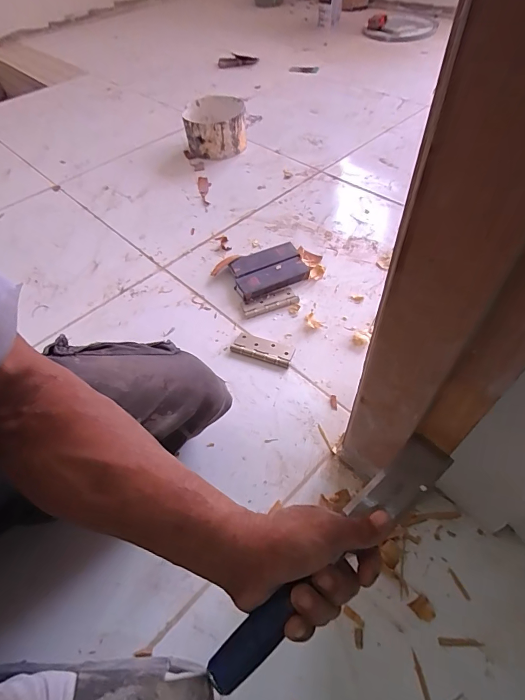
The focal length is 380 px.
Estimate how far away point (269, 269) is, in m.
0.716
